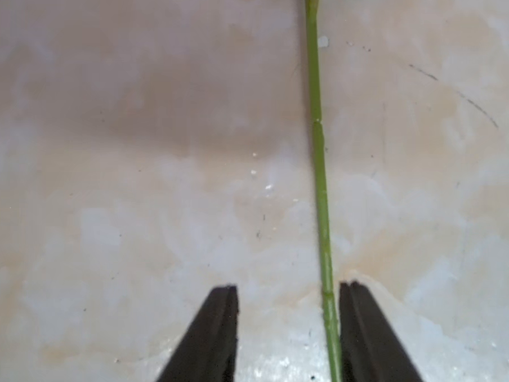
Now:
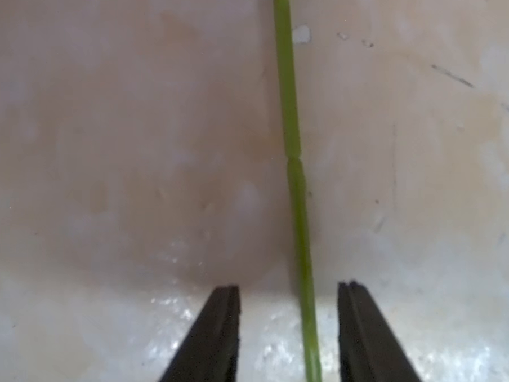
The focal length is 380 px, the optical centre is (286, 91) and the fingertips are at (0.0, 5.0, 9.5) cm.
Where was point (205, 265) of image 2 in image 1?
[254, 197]
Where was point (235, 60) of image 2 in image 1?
[278, 57]
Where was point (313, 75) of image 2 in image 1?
[330, 69]
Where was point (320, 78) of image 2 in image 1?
[335, 71]
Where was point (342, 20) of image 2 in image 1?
[350, 33]
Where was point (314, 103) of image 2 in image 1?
[331, 87]
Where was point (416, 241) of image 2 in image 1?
[399, 185]
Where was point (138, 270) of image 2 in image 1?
[208, 198]
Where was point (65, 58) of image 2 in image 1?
[165, 53]
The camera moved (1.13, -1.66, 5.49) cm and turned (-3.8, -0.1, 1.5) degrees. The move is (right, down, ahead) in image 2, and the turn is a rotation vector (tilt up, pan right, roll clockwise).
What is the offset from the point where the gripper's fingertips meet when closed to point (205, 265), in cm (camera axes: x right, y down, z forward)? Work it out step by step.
Match in image 1: (254, 197)
Lens distortion: small
Without the rotation = (254, 197) rotated by (3.8, 0.1, -1.5) degrees = (258, 171)
Shift in y = 171 − 265 = -94 px
Pixels from centre = 171 − 91 = 80 px
Depth = (focal length × move down − pixels from centre × move ahead) ÷ shift = (380 × (-1.66) − 80 × 5.49) ÷ (-94) = (-630.8 − 439.2) ÷ (-94) = -1070 ÷ (-94) = 11.4 cm
Right of the camera ≈ -2.4 cm
Down from the camera ≈ 4.9 cm
From the fingertips = (right, down, depth) − fingertips = (-2.4, 4.9, 11.4) − (0.0, 5.0, 9.5) = (-2.4, -0.1, 1.9) cm
Would the fingertips close on that exact spot? no
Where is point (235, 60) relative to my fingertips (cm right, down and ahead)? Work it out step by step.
Match in image 1: (278, 57)
Lens distortion: small
Without the rotation = (278, 57) rotated by (3.8, 0.1, -1.5) degrees = (277, 32)
Shift in x = 277 − 235 = 42 px
Pixels from centre = 277 − 286 = -9 px
Depth = (focal length × move right − pixels from centre × move ahead) ÷ shift = (380 × 1.13 − (-9) × 5.49) ÷ 42 = (429.4 − (-49.41)) ÷ 42 = 478.81 ÷ 42 = 11.4 cm
Right of the camera = (x − centre x) × depth ÷ focal length = (235 − 286) × 11.4 ÷ 380 = -1.5 cm
Down from the camera = (y − centre y) × depth ÷ focal length = (60 − 91) × 11.4 ÷ 380 = -0.9 cm
From the fingertips = (right, down, depth) − fingertips = (-1.5, -0.9, 11.4) − (0.0, 5.0, 9.5) = (-1.5, -5.9, 1.9) cm
Would the fingertips close on that exact spot? no
